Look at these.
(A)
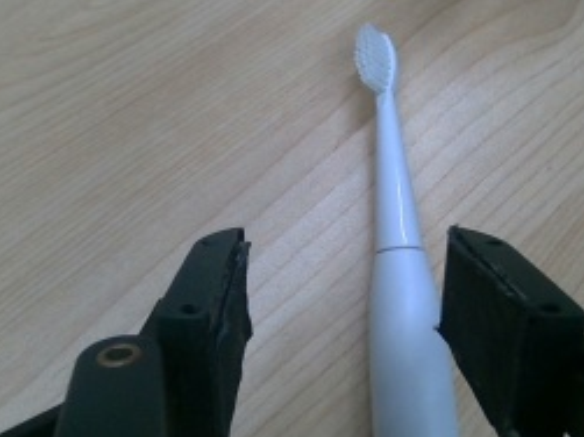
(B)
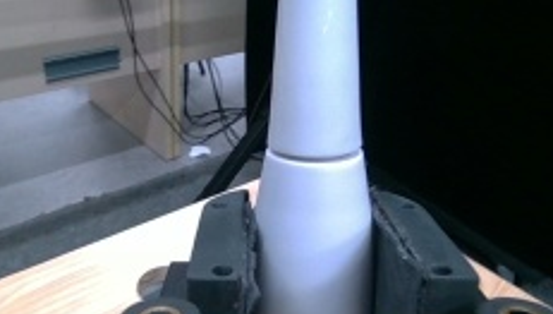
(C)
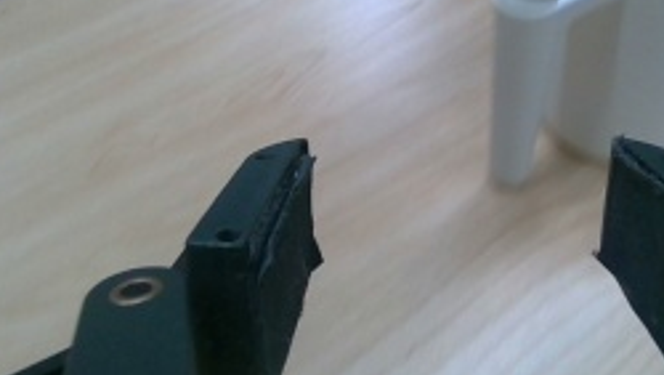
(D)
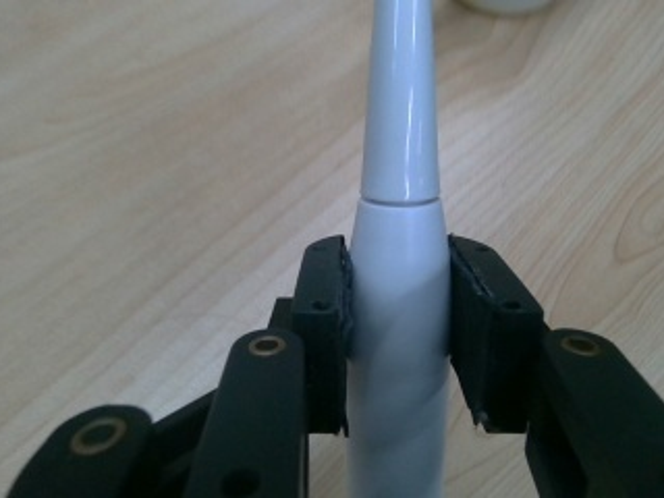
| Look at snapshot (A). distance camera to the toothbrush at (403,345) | 14.8 centimetres |
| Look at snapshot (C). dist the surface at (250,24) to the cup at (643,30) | 21.8 centimetres |
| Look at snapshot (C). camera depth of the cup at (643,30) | 19.3 centimetres |
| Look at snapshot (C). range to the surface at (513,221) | 23.4 centimetres |
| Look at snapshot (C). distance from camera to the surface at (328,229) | 24.4 centimetres |
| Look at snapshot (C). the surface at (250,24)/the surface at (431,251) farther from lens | The surface at (250,24) |
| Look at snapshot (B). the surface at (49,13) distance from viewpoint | 125.4 centimetres |
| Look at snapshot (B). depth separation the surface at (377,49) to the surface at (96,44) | 31.5 centimetres |
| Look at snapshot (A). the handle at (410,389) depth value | 14.3 centimetres |
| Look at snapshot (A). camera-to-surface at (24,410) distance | 15.8 centimetres |
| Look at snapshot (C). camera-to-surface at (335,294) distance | 22.6 centimetres |
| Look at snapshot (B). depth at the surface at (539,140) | 86.9 centimetres |
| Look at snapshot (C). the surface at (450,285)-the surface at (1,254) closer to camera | The surface at (450,285) |
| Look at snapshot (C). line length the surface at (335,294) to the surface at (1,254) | 14.4 centimetres |
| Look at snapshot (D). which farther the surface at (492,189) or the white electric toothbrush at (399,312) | The surface at (492,189) |
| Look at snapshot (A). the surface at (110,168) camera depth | 18.2 centimetres |
